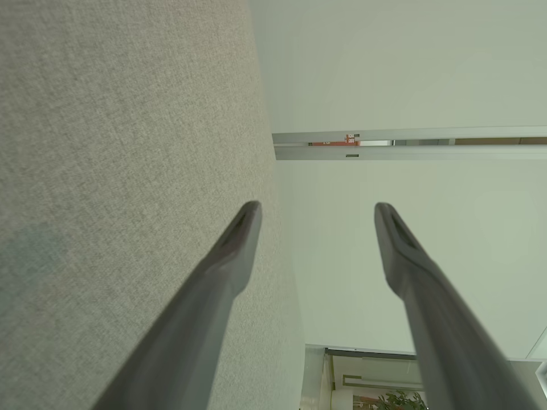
The distance between the lens and the spot at pixel <78, 337> is 14.4 cm.
The distance between the lens and the spot at pixel <155, 276> is 18.6 cm.
The distance between the lens and the spot at pixel <453, 61> is 54.3 cm.
The distance between the lens and the spot at pixel <180, 110> is 20.1 cm.
The distance between the lens and the spot at pixel <327, 140> is 72.5 cm.
